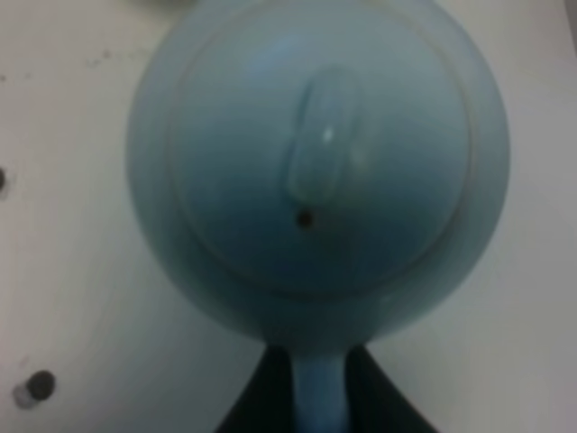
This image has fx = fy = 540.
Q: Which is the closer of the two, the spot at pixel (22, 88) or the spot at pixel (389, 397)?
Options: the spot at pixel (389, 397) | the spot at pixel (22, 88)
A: the spot at pixel (389, 397)
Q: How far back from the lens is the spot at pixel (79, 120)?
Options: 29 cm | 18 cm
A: 18 cm
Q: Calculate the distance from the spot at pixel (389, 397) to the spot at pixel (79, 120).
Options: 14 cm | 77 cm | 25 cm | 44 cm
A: 14 cm
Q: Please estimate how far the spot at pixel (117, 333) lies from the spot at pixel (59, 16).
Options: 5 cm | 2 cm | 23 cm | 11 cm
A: 11 cm
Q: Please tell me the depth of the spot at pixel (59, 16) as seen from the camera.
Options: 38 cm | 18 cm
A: 18 cm
